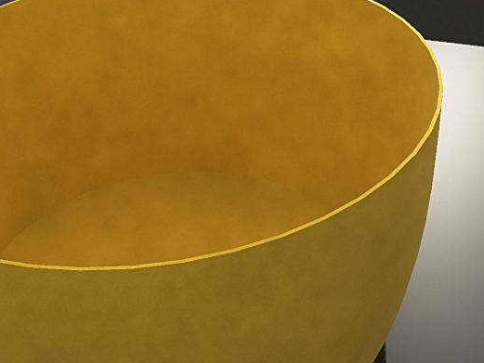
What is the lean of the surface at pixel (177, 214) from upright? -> 90°
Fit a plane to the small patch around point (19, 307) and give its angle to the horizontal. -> 89°
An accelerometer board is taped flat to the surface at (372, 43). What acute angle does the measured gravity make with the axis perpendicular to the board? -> 88°
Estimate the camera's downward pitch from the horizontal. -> 36°
